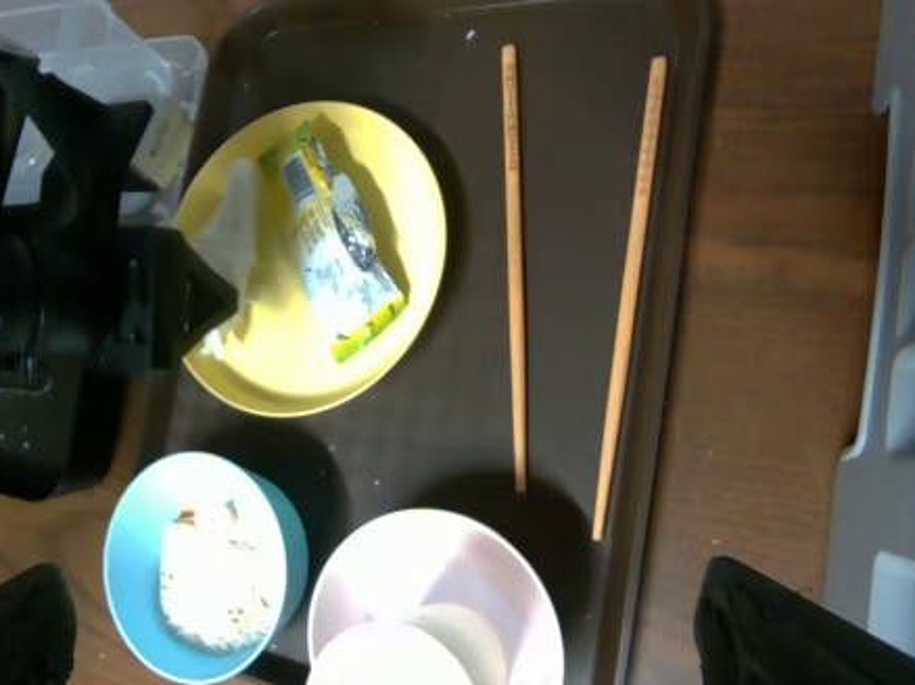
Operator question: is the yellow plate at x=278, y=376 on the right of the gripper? No
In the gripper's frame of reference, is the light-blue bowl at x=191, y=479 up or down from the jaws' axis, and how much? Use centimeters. 15.0 centimeters down
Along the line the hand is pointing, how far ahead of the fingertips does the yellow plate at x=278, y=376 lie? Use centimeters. 29.2 centimeters
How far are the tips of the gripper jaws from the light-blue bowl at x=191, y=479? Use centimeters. 32.0 centimeters
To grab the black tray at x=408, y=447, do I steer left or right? Right
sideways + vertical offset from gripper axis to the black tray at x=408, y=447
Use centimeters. 1.8 centimeters right / 11.7 centimeters down
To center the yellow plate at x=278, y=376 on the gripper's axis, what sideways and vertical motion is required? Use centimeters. 5.7 centimeters left / 9.8 centimeters down
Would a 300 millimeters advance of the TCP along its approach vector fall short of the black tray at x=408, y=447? No
